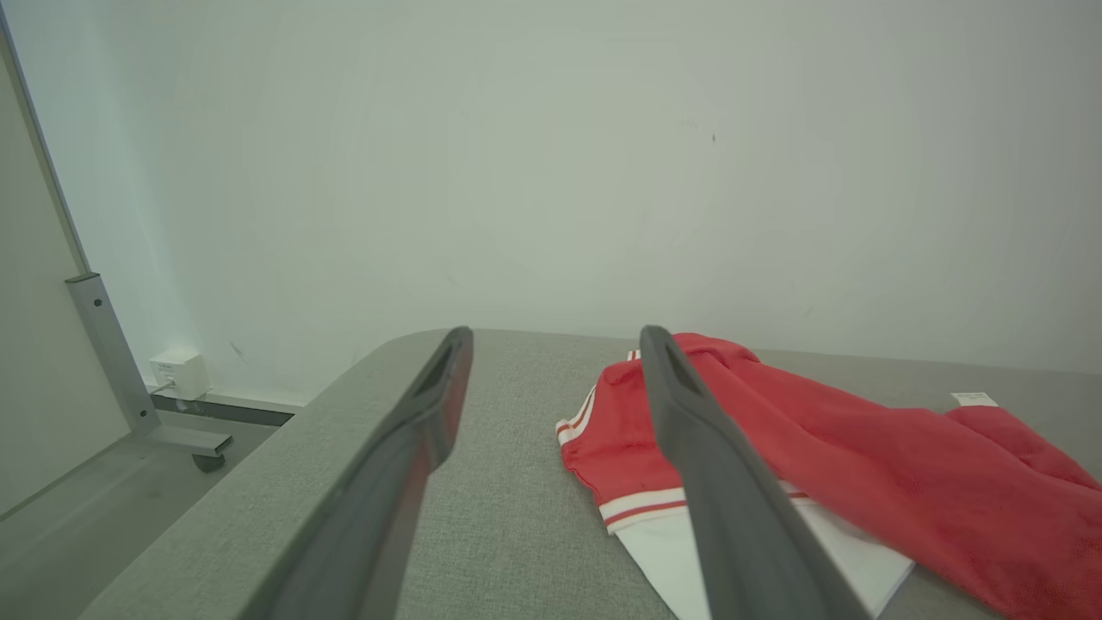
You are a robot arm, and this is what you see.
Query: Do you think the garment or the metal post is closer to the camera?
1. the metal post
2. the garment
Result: 2
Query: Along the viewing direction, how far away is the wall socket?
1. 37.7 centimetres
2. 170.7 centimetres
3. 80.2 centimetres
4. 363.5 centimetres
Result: 3
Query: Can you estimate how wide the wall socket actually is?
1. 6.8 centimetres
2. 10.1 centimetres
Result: 2
